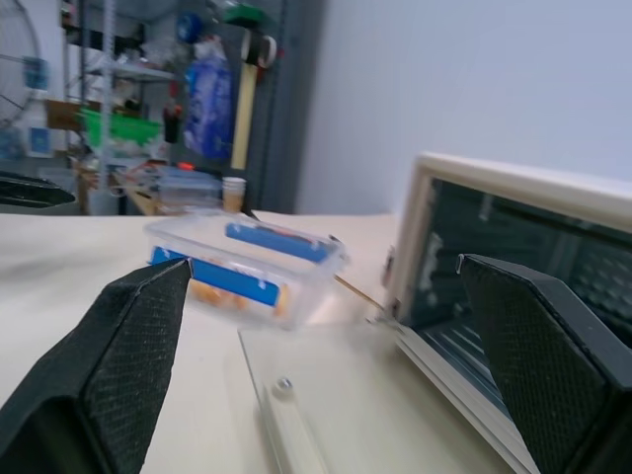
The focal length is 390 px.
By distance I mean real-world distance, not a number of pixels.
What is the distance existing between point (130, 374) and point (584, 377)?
0.07 metres

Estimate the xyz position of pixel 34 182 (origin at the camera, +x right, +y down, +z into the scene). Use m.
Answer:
(-0.259, -0.051, 0.361)

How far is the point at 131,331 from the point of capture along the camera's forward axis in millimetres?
67

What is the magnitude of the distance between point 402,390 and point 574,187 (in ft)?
0.63

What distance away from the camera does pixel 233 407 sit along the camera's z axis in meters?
0.28

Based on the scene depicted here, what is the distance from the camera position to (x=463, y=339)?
337mm

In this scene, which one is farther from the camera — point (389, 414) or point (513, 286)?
point (389, 414)

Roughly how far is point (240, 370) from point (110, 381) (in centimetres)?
27.4

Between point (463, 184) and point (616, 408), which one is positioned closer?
point (616, 408)

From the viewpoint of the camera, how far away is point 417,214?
13.05 inches

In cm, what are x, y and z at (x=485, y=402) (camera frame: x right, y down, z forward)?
(11.7, 11.1, 25.9)

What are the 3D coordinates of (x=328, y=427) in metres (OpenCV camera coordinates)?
(0.012, 0.130, 0.264)

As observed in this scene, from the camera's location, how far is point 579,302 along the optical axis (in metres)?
0.07

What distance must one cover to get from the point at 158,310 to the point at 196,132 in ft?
4.37

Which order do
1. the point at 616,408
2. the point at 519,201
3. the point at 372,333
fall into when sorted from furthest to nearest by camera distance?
the point at 372,333
the point at 519,201
the point at 616,408

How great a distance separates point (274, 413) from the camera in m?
0.26

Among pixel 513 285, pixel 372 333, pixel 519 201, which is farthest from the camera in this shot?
pixel 372 333

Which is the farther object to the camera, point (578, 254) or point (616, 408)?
point (578, 254)

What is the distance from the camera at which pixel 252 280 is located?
0.36 m

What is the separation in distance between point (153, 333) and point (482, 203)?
1.085 feet

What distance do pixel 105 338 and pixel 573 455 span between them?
77 mm

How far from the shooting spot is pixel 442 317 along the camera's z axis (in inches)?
14.38

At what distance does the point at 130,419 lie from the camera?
0.216ft
